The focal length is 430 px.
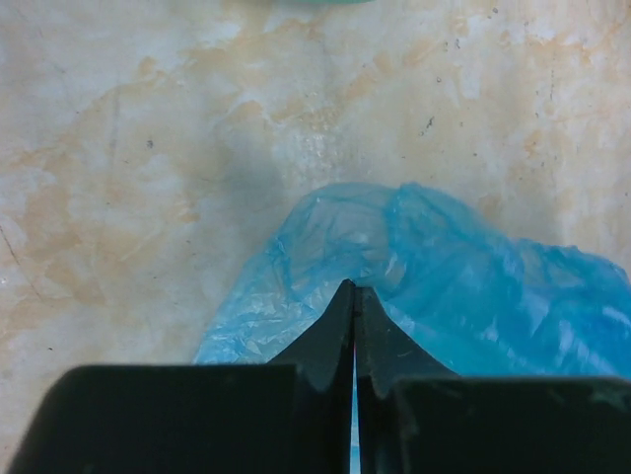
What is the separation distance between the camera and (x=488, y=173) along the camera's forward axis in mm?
219

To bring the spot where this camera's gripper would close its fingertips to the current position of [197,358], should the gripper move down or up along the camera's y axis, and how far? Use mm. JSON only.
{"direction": "down", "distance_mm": 31}

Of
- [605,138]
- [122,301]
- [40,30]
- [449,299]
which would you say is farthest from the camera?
[605,138]

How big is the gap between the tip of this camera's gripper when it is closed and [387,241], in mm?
52

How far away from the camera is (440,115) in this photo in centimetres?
19.9

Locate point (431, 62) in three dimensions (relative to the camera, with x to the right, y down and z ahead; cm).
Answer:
(5.4, -8.0, 19.2)

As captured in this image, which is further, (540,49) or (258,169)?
(540,49)

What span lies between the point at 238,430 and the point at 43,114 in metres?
0.147

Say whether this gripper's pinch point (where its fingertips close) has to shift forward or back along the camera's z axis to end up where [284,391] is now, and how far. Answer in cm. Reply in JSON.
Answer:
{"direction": "back", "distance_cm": 11.5}

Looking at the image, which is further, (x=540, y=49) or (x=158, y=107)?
(x=540, y=49)

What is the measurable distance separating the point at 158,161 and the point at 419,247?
11.6cm

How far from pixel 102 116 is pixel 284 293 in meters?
0.093

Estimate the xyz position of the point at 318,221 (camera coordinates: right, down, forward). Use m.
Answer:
(0.002, -0.007, 0.185)

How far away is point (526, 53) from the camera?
0.694 ft

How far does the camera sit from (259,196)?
0.175m

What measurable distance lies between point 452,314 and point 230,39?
14.6 centimetres

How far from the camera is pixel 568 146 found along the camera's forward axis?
0.239 m

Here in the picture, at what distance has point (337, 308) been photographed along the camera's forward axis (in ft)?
0.380

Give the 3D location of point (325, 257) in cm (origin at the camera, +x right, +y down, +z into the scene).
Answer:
(0.5, 0.9, 18.6)

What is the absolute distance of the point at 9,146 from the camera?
0.142 metres

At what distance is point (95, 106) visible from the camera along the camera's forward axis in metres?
0.147

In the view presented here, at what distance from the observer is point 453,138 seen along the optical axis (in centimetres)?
20.6

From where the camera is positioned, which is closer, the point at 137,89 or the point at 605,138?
the point at 137,89

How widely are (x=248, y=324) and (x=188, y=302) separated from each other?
0.026 m

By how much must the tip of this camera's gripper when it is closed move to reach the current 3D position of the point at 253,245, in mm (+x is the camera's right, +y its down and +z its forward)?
(-39, -16, 31)

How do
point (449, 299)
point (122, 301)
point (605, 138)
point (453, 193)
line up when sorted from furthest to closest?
point (605, 138) > point (453, 193) > point (449, 299) > point (122, 301)
